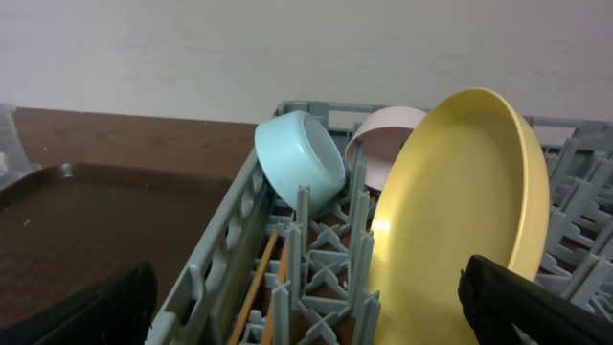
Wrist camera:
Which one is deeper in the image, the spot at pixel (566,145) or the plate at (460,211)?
The spot at pixel (566,145), it's more distant.
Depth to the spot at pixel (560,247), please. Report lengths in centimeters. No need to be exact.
About 33 cm from the camera.
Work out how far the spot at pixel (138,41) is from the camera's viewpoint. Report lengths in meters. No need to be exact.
0.57 m from the camera.
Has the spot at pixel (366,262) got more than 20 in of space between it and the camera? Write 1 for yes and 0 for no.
0
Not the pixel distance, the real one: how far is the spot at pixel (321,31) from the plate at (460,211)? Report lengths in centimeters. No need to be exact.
approx 42 cm
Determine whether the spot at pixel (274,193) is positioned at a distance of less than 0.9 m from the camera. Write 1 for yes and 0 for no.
1
